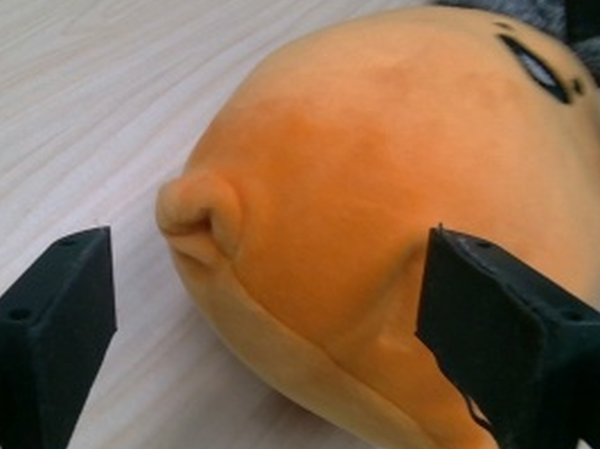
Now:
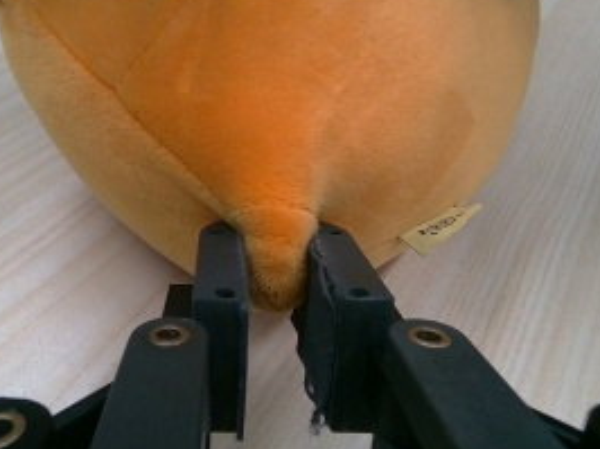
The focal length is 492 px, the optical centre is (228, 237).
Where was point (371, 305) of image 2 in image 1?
on the gripper
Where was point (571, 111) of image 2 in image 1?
out of view
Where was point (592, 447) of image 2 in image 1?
on the gripper
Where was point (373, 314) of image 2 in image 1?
on the gripper
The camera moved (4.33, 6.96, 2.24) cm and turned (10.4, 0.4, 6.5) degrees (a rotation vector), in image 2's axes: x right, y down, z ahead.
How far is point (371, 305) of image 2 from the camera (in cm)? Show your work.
In image 1: it moves with the camera, so can't triangulate
Estimated depth ≈ 7.3 cm
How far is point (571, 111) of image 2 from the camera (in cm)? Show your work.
In image 1: out of view, so can't triangulate
Estimated depth ≈ 22.7 cm
